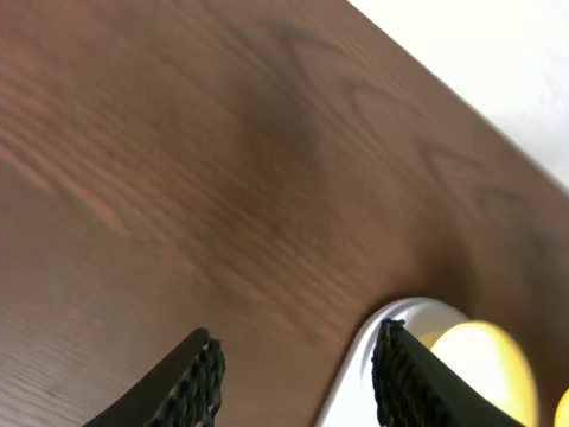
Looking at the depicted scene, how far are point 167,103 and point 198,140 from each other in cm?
4.0

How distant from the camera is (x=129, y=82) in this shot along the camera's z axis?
32.2cm

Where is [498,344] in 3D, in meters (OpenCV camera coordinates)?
(0.174, 0.106, 0.304)

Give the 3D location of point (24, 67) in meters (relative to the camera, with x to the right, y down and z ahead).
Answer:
(-0.195, -0.110, 0.294)

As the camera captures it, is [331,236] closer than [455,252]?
Yes

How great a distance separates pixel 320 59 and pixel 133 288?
286mm

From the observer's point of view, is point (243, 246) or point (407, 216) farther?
point (407, 216)

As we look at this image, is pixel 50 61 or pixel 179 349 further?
pixel 50 61

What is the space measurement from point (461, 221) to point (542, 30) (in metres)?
0.206

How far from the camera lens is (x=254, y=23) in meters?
0.380

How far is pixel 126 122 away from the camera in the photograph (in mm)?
313

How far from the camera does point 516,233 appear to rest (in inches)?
17.90

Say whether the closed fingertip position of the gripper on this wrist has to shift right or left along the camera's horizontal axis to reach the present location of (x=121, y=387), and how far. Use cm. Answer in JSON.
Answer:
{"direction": "left", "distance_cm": 11.6}

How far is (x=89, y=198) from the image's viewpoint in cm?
29.1

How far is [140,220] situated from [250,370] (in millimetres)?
146

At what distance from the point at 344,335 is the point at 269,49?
0.924 feet

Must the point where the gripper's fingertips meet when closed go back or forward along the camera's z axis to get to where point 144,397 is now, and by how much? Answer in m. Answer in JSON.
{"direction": "back", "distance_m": 0.034}

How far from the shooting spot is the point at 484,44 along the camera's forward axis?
405 mm

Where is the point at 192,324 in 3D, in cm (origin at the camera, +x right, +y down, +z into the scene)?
(-7.0, 8.5, 29.7)

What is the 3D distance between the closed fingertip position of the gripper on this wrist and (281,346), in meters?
0.237

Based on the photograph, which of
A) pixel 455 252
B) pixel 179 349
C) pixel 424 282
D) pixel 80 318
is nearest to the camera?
pixel 179 349

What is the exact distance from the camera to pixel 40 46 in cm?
30.2

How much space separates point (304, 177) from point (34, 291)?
0.228m

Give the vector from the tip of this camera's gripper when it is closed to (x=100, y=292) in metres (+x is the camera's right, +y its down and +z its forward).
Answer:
(-0.134, 0.023, 0.184)

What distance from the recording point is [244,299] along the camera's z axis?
316mm

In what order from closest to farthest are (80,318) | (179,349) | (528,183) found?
(179,349), (80,318), (528,183)

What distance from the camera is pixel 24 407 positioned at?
249mm
